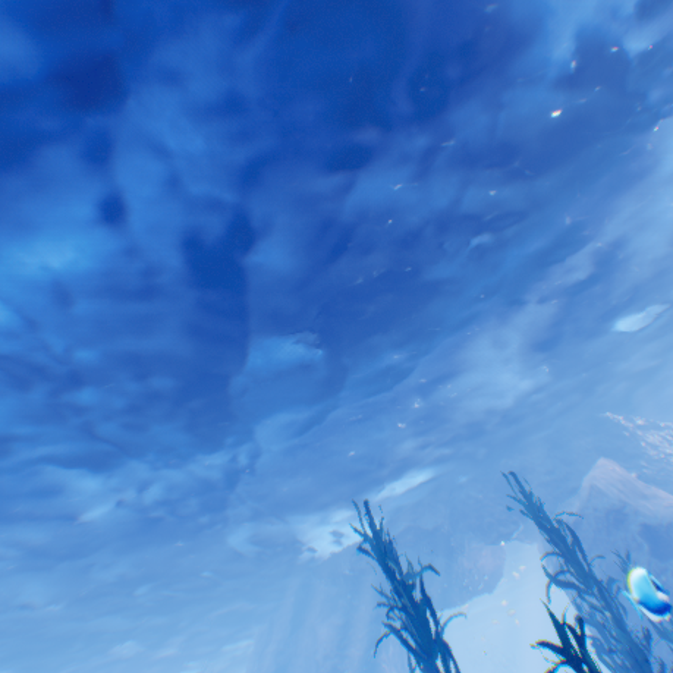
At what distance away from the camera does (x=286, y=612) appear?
2397 cm

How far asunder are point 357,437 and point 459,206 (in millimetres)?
8109

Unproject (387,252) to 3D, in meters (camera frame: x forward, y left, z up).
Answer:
(9.56, -1.09, 1.72)

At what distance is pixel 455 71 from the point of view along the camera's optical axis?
724cm

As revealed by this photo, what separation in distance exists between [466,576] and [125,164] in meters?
22.4

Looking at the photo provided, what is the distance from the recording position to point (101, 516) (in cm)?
1353

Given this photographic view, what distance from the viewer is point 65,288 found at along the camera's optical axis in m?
8.20

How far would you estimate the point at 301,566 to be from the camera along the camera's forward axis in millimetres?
21412

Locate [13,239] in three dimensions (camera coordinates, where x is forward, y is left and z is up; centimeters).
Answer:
(741, 470, 143)

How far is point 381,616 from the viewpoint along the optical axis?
71.8 feet

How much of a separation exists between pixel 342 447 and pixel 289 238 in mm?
8164

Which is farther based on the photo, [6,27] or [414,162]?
[414,162]

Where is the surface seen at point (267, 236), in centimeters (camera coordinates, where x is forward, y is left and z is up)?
(852, 119, 178)

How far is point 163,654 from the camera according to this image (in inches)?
955

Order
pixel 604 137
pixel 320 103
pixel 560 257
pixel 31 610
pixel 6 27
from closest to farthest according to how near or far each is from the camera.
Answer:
pixel 6 27 < pixel 320 103 < pixel 604 137 < pixel 560 257 < pixel 31 610

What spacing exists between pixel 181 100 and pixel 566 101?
6547 mm

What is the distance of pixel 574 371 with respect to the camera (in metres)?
15.9

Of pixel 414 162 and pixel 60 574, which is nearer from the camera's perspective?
pixel 414 162

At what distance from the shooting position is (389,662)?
2300cm

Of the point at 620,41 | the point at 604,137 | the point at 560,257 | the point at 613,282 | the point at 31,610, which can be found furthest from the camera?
the point at 31,610

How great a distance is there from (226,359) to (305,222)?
12.2 feet

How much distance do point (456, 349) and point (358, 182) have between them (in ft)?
20.4
